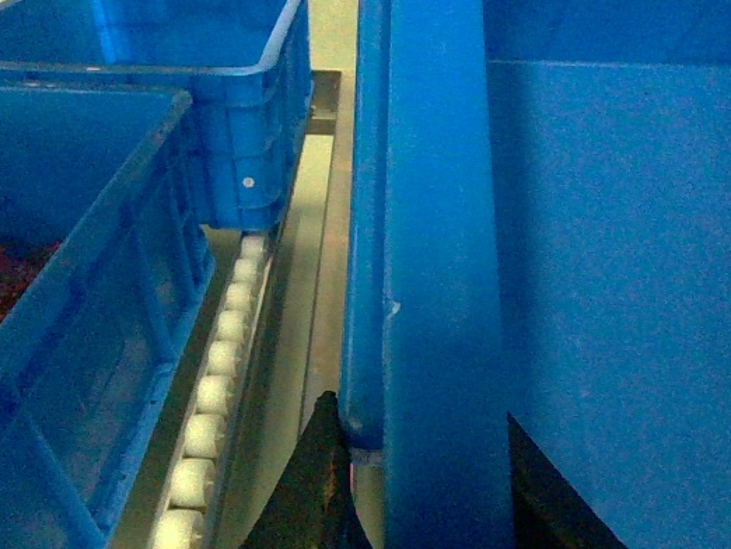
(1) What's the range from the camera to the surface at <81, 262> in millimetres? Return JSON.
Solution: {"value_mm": 283}
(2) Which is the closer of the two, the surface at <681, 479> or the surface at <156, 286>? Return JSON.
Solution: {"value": "surface at <681, 479>"}
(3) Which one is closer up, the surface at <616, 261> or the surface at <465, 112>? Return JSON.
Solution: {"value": "surface at <465, 112>"}
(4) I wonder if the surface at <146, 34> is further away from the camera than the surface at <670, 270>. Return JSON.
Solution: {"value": true}
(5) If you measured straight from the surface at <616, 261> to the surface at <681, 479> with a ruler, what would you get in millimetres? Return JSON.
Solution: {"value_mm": 92}
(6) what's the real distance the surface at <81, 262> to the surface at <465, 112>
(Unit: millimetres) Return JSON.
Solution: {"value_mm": 253}
